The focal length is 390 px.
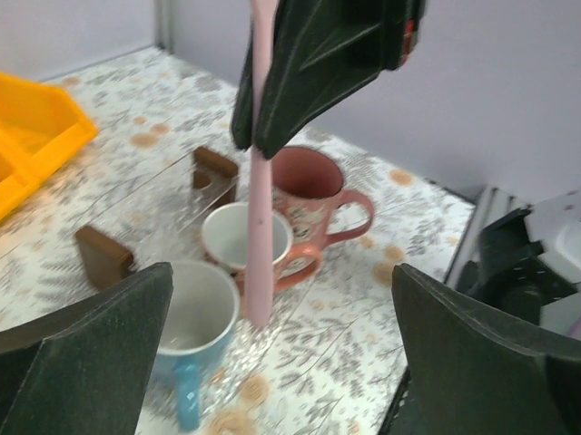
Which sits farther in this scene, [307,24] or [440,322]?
[307,24]

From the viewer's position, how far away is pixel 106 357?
97mm

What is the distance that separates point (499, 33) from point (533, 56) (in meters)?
0.058

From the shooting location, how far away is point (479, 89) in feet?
2.023

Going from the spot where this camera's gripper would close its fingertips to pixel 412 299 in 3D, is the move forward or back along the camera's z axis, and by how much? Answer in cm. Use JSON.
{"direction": "back", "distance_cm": 2.1}

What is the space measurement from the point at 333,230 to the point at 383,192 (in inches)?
5.18

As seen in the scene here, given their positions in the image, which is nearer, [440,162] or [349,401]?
[349,401]

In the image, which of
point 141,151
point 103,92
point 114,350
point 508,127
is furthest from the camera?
point 103,92

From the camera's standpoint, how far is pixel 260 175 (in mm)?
168

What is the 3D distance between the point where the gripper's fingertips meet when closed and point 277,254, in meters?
0.215

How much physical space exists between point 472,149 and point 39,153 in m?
0.652

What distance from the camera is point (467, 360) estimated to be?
89 mm

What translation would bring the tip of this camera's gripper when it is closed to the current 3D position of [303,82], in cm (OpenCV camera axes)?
(0.8, -7.7, 1.5)

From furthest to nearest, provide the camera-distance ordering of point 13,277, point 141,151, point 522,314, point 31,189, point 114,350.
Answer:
point 141,151, point 31,189, point 13,277, point 522,314, point 114,350

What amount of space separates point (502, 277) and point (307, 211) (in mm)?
191

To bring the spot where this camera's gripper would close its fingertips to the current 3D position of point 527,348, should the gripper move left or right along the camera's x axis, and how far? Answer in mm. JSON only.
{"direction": "right", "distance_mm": 46}

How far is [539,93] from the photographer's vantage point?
579mm

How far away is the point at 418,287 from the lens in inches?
4.83

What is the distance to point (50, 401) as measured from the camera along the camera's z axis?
0.242 ft

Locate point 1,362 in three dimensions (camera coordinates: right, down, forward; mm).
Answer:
(-46, 23, 61)

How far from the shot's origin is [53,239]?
0.439 metres

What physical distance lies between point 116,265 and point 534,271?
0.370 metres

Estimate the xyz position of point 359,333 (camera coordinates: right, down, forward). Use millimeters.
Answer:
(76, 128, 428)

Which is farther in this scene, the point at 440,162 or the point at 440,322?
the point at 440,162

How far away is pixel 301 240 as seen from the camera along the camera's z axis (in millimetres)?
424

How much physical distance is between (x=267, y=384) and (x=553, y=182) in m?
0.565

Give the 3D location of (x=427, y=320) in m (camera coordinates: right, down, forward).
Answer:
(0.040, 0.030, 0.114)
